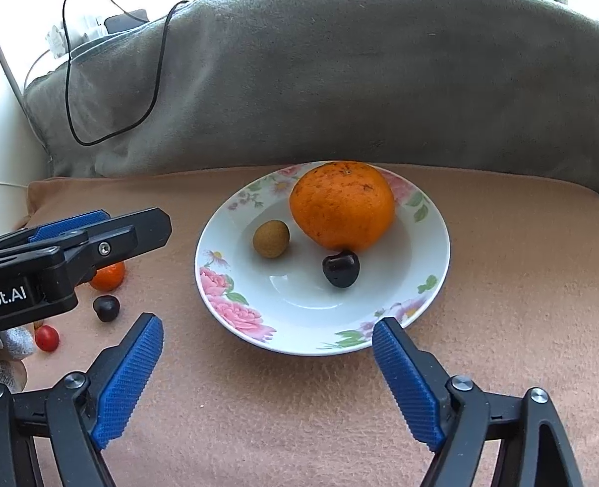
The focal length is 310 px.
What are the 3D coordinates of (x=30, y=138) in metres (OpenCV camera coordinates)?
(-0.462, -0.185, 0.352)

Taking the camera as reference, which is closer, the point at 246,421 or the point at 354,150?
the point at 246,421

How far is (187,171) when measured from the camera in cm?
32.5

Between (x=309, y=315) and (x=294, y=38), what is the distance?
0.20 metres

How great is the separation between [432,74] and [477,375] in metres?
0.21

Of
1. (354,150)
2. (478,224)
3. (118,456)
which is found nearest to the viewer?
(118,456)

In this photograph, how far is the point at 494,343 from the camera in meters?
0.16

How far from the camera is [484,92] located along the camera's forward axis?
195 millimetres

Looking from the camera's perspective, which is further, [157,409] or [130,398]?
[157,409]

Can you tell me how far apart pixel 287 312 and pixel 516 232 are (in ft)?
0.65

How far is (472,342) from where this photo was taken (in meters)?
0.16

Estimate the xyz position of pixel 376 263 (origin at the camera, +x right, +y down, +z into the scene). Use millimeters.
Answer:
(55, 14, 212)

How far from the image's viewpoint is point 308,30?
19.1 centimetres

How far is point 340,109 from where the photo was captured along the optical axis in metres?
0.24

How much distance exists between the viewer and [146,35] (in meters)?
0.22

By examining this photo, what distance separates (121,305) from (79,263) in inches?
6.78

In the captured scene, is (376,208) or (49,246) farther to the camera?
(376,208)

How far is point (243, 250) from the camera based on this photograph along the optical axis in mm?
234

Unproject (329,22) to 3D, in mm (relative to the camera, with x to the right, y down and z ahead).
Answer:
(28, -164, 184)

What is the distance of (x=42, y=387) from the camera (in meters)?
0.17

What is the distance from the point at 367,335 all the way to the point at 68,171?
0.51 meters

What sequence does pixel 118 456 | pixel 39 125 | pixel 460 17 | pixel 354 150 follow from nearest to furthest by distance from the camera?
pixel 118 456 → pixel 460 17 → pixel 354 150 → pixel 39 125

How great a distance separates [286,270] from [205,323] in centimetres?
7.1
